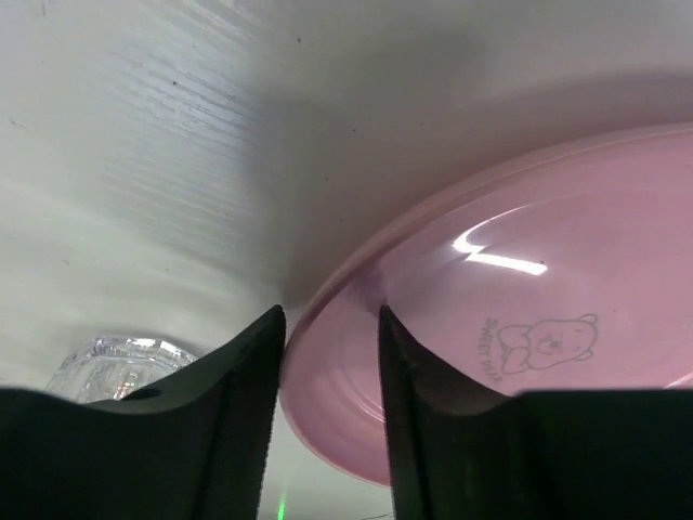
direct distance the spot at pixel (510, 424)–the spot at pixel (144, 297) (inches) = 5
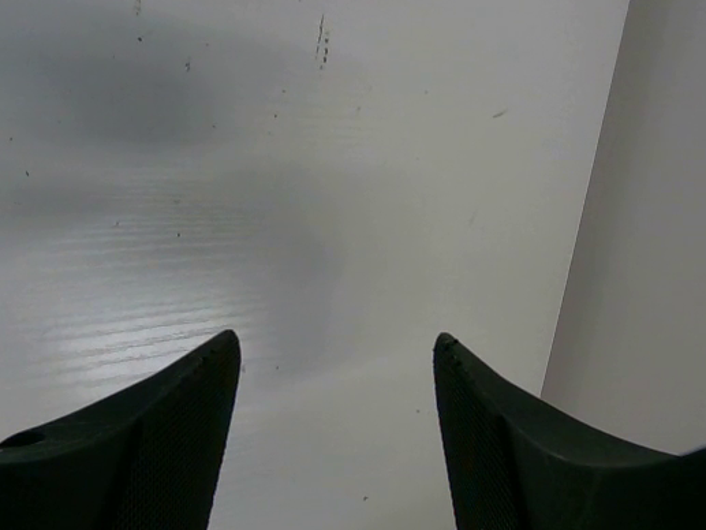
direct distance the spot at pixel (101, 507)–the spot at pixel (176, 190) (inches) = 5
